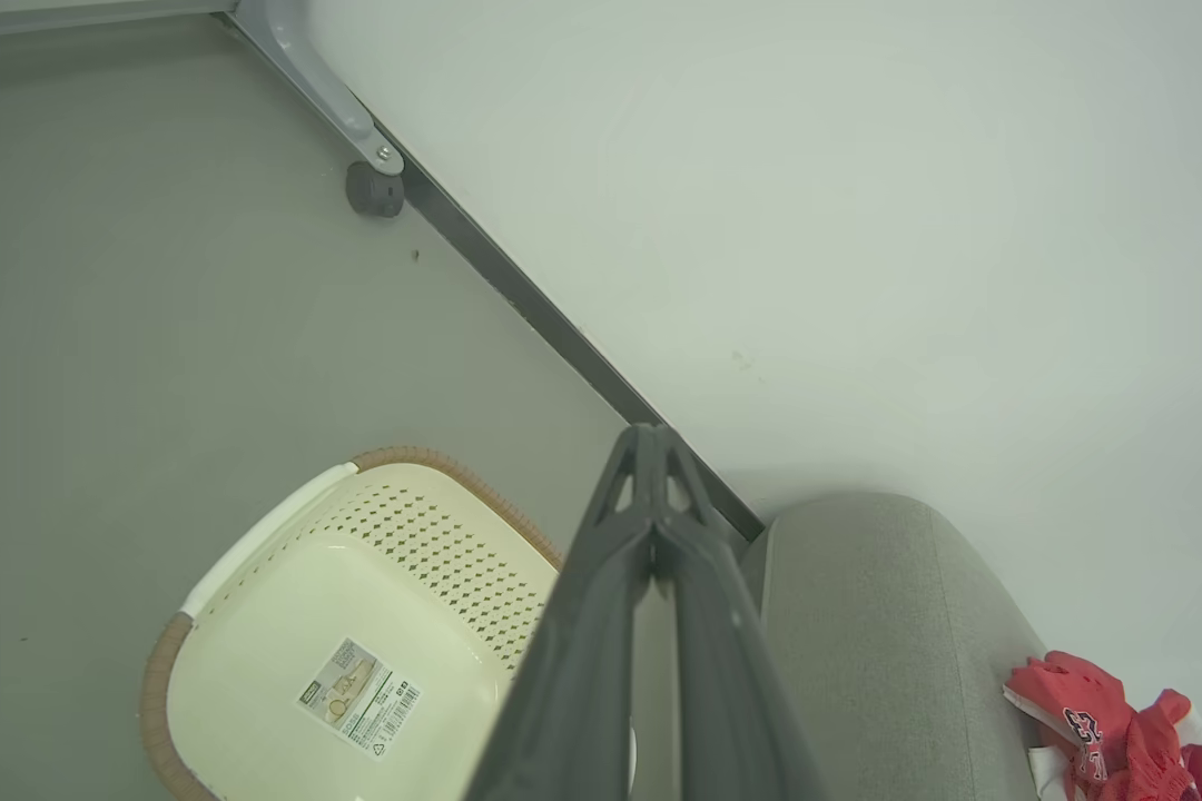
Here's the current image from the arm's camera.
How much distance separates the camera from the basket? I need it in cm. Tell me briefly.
About 42.1 cm from the camera.
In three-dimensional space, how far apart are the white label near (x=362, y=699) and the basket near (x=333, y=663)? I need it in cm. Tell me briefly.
It's about 3.7 cm.
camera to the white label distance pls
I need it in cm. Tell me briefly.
Somewhere near 42.5 cm.
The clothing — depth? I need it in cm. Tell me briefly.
Approximately 46.3 cm.
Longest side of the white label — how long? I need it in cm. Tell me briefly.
Maybe 8.1 cm.
